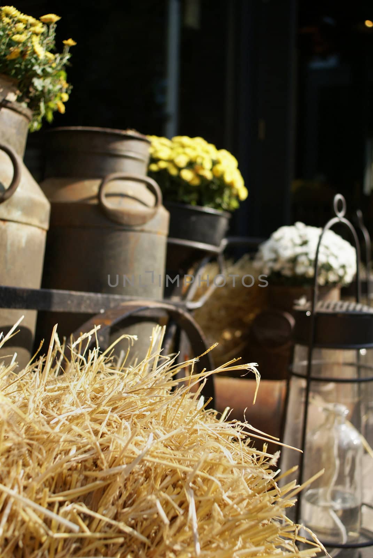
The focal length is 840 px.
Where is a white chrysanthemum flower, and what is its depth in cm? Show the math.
Pixel: (303, 255)
Opposite edges: (259, 249), (355, 262)
Size in the image = sqrt((355 - 259)**2 + (262 - 249)**2) = 97 px
Actual size ~ 31.6 cm
Depth = focal length * actual size / size in the image = 840 * 31.6 / 97 = 273.6 cm
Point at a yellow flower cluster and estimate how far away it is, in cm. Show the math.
Pixel: (195, 162)
Opposite edges: (151, 145), (242, 179)
Size in the image = sqrt((242 - 151)**2 + (179 - 145)**2) = 97 px
Actual size ~ 26.3 cm
Depth = focal length * actual size / size in the image = 840 * 26.3 / 97 = 227.8 cm
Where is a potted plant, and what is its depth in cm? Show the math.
Pixel: (196, 187)
Opposite edges: (174, 138), (220, 240)
Size in the image = sqrt((220 - 174)**2 + (240 - 138)**2) = 112 px
Actual size ~ 30.3 cm
Depth = focal length * actual size / size in the image = 840 * 30.3 / 112 = 227.2 cm
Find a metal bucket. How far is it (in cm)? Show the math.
Pixel: (103, 223)
Opposite edges: (94, 129), (118, 348)
Size in the image = sqrt((118 - 94)**2 + (348 - 129)**2) = 220 px
Actual size ~ 49.0 cm
Depth = focal length * actual size / size in the image = 840 * 49.0 / 220 = 187.1 cm
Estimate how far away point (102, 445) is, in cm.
120.6
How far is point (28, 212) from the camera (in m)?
1.667
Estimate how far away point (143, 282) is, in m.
1.901
